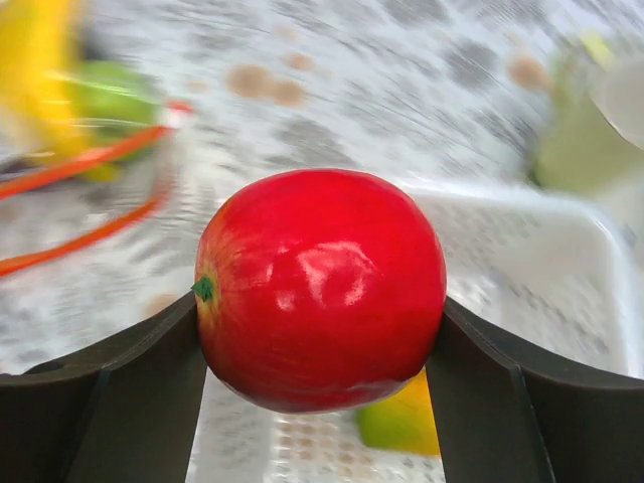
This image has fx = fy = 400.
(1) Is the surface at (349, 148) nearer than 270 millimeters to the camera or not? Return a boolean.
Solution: false
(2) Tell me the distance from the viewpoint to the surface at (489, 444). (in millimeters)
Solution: It's 83 millimeters away.
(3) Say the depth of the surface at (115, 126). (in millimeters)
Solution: 309 millimeters.
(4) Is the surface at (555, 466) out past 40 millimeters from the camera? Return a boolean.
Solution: true
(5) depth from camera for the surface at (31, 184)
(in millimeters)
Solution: Roughly 288 millimeters from the viewpoint.
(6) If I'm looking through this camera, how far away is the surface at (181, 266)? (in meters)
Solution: It's 0.341 meters away.
